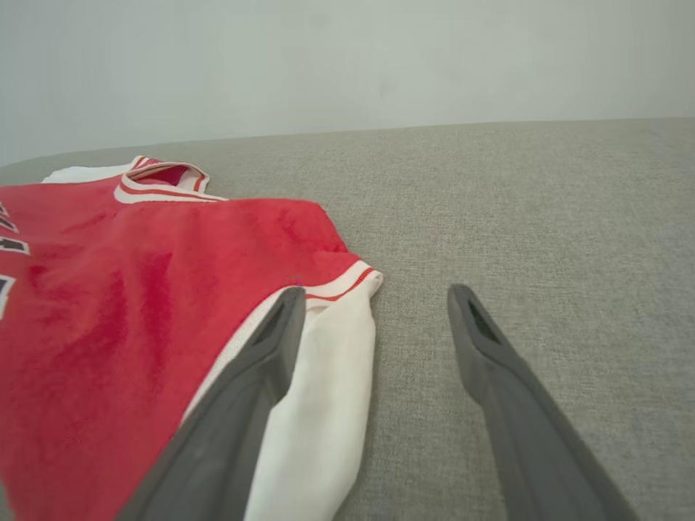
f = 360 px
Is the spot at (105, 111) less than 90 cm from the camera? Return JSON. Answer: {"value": true}
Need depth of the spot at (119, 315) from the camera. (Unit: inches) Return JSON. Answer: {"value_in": 5.6}
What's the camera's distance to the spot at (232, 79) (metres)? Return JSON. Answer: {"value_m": 0.534}
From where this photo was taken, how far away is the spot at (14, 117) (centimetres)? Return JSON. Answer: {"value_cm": 68.6}
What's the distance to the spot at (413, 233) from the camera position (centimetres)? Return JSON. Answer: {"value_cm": 20.4}
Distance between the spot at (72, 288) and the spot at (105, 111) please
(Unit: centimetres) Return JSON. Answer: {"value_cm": 62.0}
